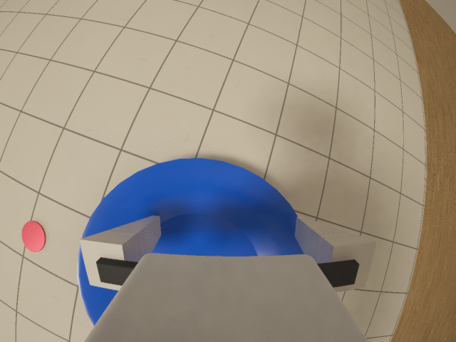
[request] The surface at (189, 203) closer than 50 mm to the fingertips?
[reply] Yes.
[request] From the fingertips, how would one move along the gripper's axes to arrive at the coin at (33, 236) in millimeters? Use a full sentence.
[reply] Using the gripper's own axes, the move from the fingertips to the coin at (33, 236) is 153 mm left, 11 mm down and 21 mm back.
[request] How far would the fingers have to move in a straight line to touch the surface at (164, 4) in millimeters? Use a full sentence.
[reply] The separation between the fingertips and the surface at (164, 4) measures 227 mm.
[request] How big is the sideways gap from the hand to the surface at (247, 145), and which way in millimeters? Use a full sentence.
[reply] The off-center distance of the surface at (247, 145) from the gripper centerline is 16 mm right.
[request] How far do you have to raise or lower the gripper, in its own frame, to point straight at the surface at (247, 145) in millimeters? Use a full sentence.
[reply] The up/down move of the end effector in its own frame that lines it up with the surface at (247, 145) is 54 mm up.
